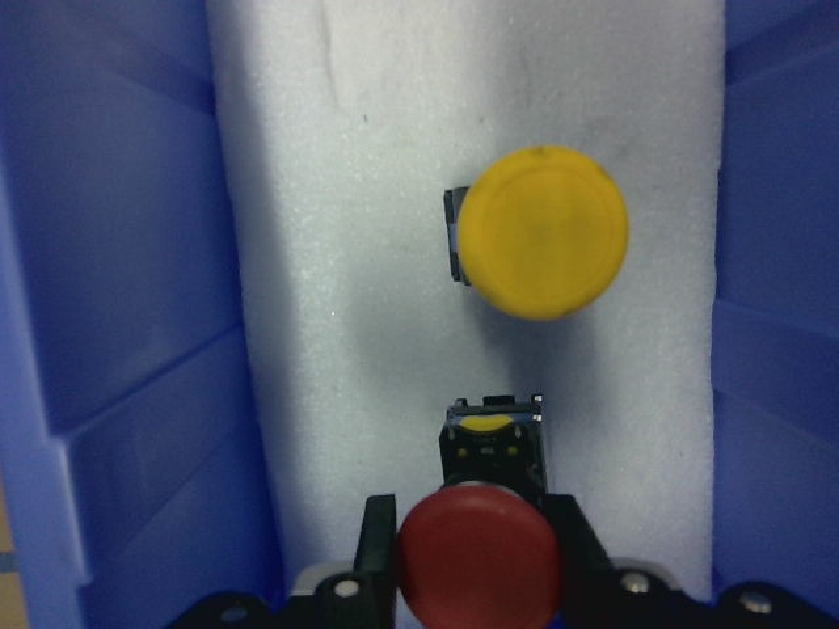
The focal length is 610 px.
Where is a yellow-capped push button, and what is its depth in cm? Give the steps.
Location: (543, 223)
Edge pixels: (481, 294), (604, 171)
Size in pixels = sqrt((604 - 481)**2 + (294 - 171)**2) = 174 px
True size ~ 3.8 cm
Depth = focal length * true size / size in pixels = 610 * 3.8 / 174 = 13.3 cm
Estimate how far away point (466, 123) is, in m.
0.21
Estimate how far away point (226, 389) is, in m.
0.20
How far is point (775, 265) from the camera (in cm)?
18.4
